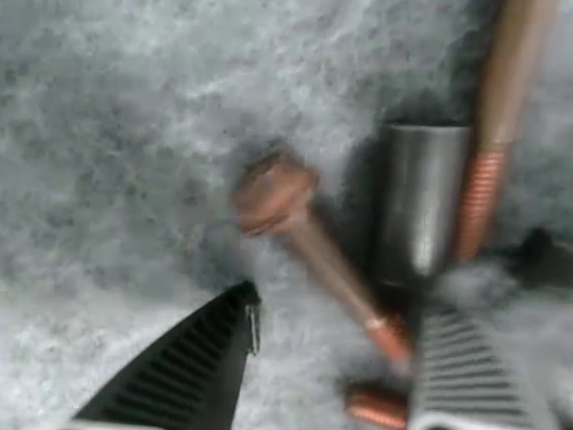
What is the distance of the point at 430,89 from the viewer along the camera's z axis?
0.10 meters

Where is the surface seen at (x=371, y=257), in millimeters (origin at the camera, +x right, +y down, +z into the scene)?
(18, 9, 101)

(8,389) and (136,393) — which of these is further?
(8,389)

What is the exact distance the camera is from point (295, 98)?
0.10m

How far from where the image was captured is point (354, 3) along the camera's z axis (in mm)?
90

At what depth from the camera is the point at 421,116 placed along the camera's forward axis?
9.7 centimetres

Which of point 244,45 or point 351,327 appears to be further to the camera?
point 351,327

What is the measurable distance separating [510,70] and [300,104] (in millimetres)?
39

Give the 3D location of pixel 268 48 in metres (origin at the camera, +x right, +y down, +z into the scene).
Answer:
(-0.003, -0.032, 0.092)

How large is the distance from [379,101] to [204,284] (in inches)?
2.18

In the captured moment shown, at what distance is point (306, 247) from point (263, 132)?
0.083 ft

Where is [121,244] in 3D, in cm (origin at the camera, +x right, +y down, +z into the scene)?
(-3.7, 0.7, 10.4)

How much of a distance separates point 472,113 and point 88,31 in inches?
3.03

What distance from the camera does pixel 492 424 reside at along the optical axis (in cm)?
7.1

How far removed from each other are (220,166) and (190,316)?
0.03 metres

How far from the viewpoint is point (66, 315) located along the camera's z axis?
0.11 m

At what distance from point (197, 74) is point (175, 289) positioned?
48mm

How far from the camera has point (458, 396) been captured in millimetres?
79

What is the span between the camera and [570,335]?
0.10 metres

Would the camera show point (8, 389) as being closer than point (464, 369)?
No

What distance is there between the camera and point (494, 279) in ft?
0.34
